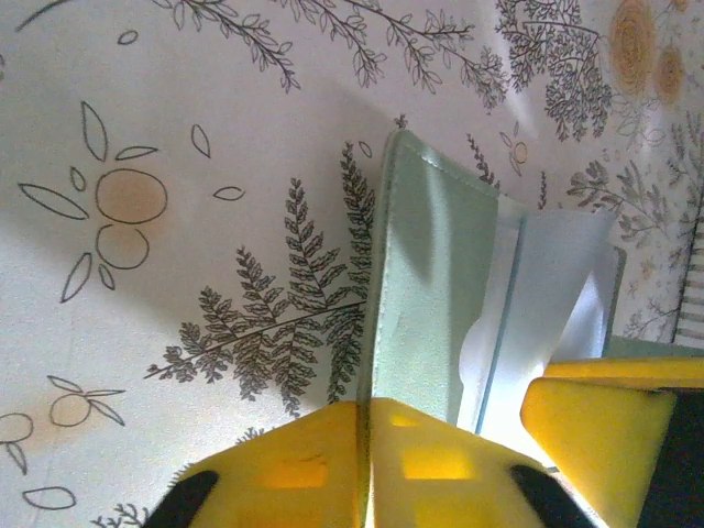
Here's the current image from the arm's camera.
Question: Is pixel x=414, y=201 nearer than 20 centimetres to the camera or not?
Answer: yes

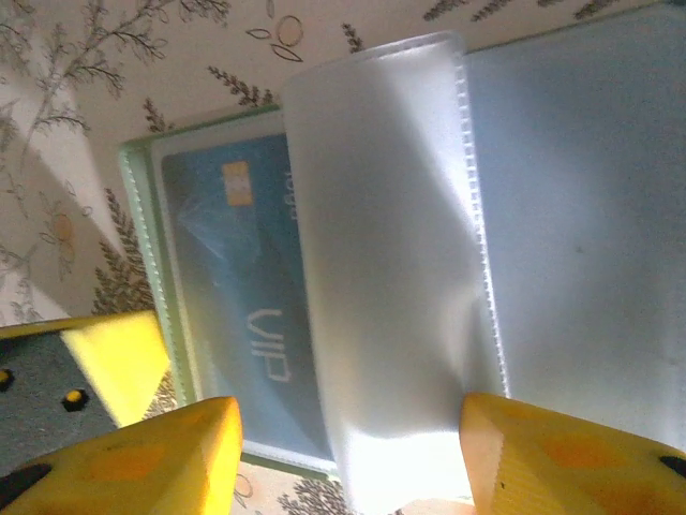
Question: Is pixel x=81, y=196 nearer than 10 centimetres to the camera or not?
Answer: no

